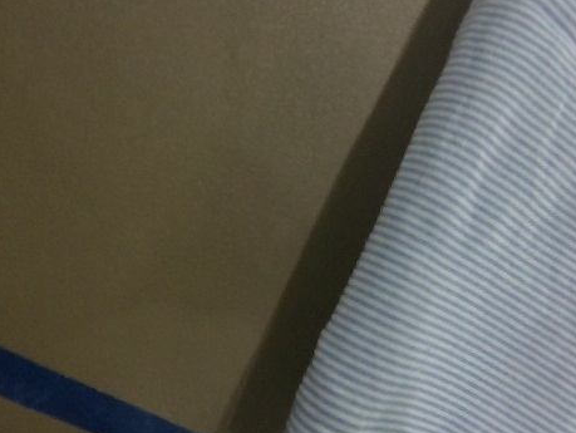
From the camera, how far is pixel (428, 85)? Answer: ~16.8 cm
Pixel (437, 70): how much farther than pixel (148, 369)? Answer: ~2.5 cm
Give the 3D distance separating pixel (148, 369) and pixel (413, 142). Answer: ~8.9 cm
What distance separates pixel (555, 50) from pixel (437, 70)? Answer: ~3.1 cm
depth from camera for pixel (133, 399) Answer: ~14.3 cm
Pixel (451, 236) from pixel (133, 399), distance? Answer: ~9.0 cm
